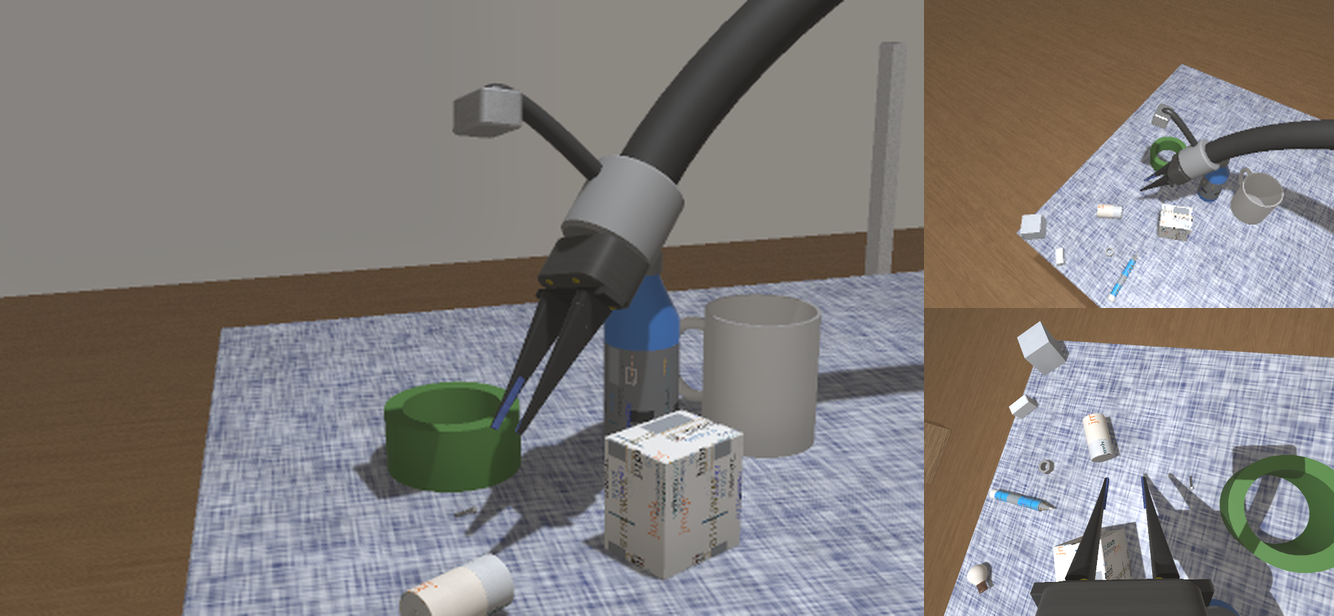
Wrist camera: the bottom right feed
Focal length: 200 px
Q1. The block at (1022, 406) and the marker at (1020, 499): distance? No need to be exact. Say it as you would aloud.
A1. six inches

Q2. From the nut at (1043, 465), how far is the bolt at (1190, 483)? No need to be exact. Say it as you would aloud.
A2. nine inches

Q3. the depth at the block at (1022, 406)? No need to be exact. Say it as you would aloud.
A3. thirteen inches

Q4. In this picture, how far from the camera is the bolt at (1190, 483)? No need to be exact. Say it as you would aloud.
A4. ten inches

Q5. How far is the marker at (1020, 499) from where the picture was taken? No need to be exact. Say it as you would aloud.
A5. twelve inches

Q6. I wonder if the battery at (1097, 438) is further away from the camera than the nut at (1043, 465). Return a boolean.
A6. false

Q7. From where this photo was taken, how far away is the cube at (1041, 349)? No need to be exact. Say it as you would aloud.
A7. twelve inches

